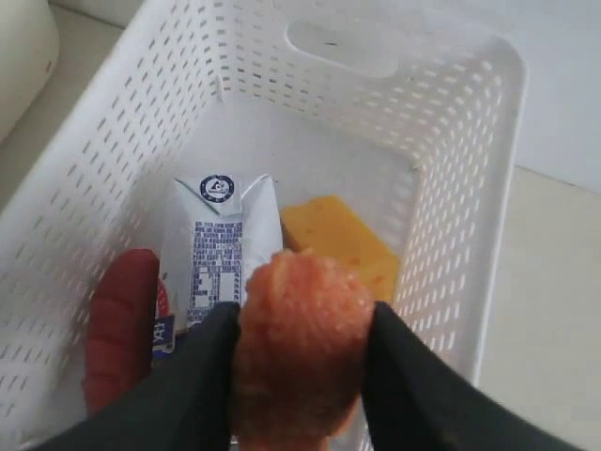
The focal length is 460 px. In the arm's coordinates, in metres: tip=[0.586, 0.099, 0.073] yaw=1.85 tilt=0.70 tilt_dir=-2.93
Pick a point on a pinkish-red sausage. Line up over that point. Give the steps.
Pinkish-red sausage: pixel (300, 320)
Where the gripper would land: (304, 337)
Offset right in the picture ~ -0.003 m
Offset up in the picture ~ 0.002 m
Picture right, in the arm's axes = (cos(yaw), sin(yaw)) = (cos(1.85), sin(1.85)) = (-0.276, 0.961)
Picture up, in the arm's axes = (-sin(yaw), cos(yaw)) = (-0.961, -0.276)
Move = offset right * picture right + offset up * picture up = -0.003 * (-0.276, 0.961) + 0.002 * (-0.961, -0.276) = (-0.001, -0.003) m
New position = tip + move = (0.586, 0.099) + (-0.001, -0.003) = (0.585, 0.096) m
Distance to move = sqrt((-0.001)**2 + (-0.003)**2) = 0.003 m
Lined up before moving (within 0.02 m)? 0.003 < 0.02, so yes
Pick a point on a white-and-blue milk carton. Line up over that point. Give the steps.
White-and-blue milk carton: pixel (217, 244)
Where the gripper would land: (304, 337)
Offset right in the picture ~ -0.029 m
Offset up in the picture ~ 0.037 m
Picture right, in the arm's axes = (cos(yaw), sin(yaw)) = (cos(1.85), sin(1.85)) = (-0.276, 0.961)
Picture up, in the arm's axes = (-sin(yaw), cos(yaw)) = (-0.961, -0.276)
Move = offset right * picture right + offset up * picture up = -0.029 * (-0.276, 0.961) + 0.037 * (-0.961, -0.276) = (-0.028, -0.038) m
New position = tip + move = (0.586, 0.099) + (-0.028, -0.038) = (0.558, 0.061) m
Distance to move = sqrt((-0.028)**2 + (-0.038)**2) = 0.047 m
Lined up before moving (within 0.02 m)? 0.047 >= 0.02, so no
